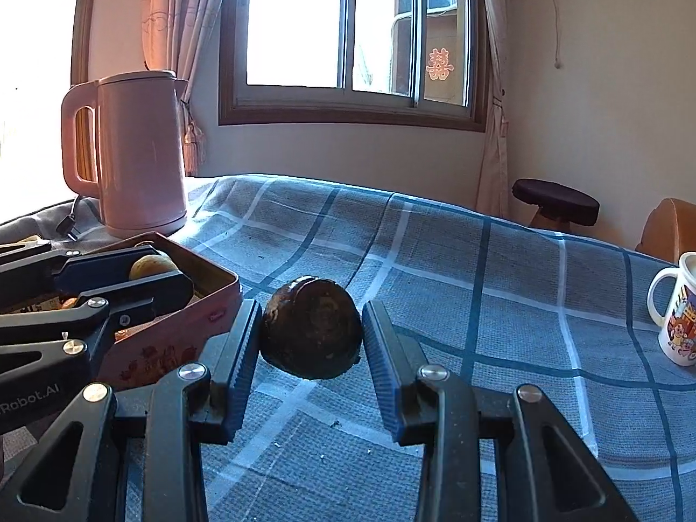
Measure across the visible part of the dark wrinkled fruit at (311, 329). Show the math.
Physical span ≈ 3.8 cm
Edges: (304, 379), (319, 277)
Span in pixels = √((319 - 304)² + (379 - 277)²) = 103 px
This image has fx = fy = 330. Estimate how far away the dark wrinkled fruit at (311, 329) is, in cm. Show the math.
Distance from the camera = focal length × physical span / span in pixels = 330 × 3.8 / 103 = 12.2 cm
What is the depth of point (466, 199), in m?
2.19
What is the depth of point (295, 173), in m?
1.40
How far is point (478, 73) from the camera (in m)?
1.91
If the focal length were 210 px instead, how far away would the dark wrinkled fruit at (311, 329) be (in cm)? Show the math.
Distance from the camera = focal length × physical span / span in pixels = 210 × 3.8 / 103 = 7.7 cm
